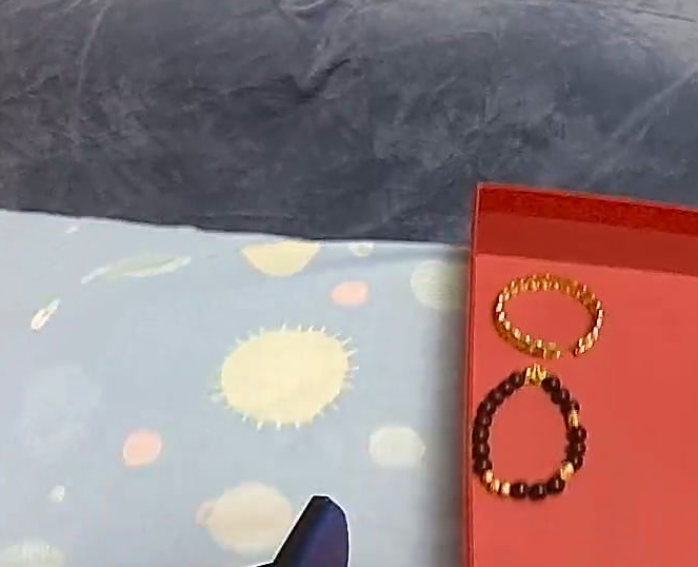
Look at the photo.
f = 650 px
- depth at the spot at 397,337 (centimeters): 33.2
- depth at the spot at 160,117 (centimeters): 82.0
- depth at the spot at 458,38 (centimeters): 71.3
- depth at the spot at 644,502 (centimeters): 25.3
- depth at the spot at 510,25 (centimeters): 70.8
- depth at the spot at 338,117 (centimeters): 77.5
